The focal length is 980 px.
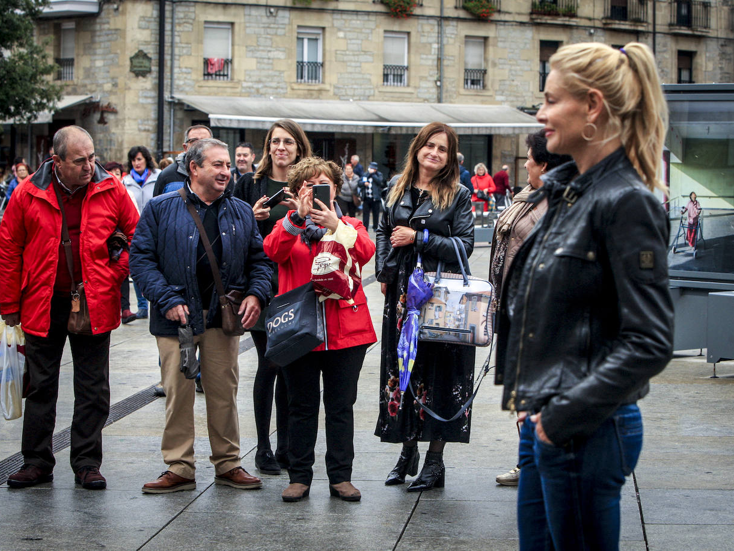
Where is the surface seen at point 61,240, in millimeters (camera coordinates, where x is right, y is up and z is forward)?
(-1592, 183, 5144)

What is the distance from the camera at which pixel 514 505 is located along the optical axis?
4.71 meters

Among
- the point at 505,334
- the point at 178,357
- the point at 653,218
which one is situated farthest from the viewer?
the point at 178,357

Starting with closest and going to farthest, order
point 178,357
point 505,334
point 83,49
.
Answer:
point 505,334 → point 178,357 → point 83,49

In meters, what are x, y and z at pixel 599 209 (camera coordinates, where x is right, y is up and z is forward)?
(0.55, 0.16, 2.30)

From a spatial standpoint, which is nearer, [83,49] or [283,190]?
[283,190]

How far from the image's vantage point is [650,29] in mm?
36962

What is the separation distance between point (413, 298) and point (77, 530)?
1.89 meters

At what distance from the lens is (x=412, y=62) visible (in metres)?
33.9

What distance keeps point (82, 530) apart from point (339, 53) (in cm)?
3006

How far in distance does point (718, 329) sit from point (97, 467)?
5002 mm

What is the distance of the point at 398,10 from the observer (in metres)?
33.2

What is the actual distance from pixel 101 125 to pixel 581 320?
31.0 m

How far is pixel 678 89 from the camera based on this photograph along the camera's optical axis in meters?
8.50

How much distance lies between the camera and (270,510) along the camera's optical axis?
4.66 m

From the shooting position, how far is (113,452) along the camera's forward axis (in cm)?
571

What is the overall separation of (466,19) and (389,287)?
30577 mm

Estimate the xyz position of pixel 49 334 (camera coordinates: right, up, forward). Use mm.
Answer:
(-1666, -311, 5188)

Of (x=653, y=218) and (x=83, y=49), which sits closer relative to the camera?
(x=653, y=218)

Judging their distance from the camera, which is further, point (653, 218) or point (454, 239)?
point (454, 239)

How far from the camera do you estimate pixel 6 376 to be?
526cm

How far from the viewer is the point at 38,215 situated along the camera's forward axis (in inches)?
202

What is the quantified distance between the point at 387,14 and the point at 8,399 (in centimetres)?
2973
